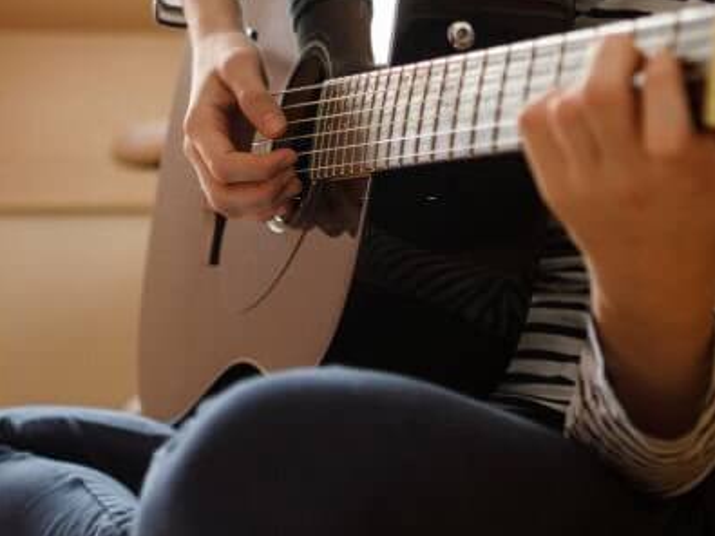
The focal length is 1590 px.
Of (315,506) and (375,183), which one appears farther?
(375,183)

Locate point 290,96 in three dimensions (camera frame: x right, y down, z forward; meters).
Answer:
(-0.05, -0.12, 1.07)

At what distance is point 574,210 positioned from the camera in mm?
667

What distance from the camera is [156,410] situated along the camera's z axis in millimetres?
1259

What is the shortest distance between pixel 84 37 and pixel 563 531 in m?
2.00

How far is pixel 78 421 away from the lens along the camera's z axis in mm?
1197

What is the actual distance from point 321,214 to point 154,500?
1.08 feet

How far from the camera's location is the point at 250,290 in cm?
109

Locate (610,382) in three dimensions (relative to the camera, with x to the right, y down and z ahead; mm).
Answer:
(116, 52, 742)

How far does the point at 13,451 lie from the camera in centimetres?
119

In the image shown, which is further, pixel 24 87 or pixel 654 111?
pixel 24 87

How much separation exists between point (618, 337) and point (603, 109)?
0.44 feet

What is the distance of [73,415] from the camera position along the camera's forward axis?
121 centimetres

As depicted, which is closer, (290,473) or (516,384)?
(290,473)

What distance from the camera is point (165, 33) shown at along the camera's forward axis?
266 cm

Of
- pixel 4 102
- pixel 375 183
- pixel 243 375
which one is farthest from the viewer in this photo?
pixel 4 102

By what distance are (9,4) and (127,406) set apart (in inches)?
25.1

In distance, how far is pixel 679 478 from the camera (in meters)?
0.77

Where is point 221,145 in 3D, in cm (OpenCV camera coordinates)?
(-9, -8, 104)

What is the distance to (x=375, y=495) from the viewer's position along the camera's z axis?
2.21ft

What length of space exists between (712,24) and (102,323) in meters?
2.09

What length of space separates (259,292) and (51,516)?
20 centimetres

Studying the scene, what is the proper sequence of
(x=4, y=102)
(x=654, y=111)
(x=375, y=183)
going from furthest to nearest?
1. (x=4, y=102)
2. (x=375, y=183)
3. (x=654, y=111)
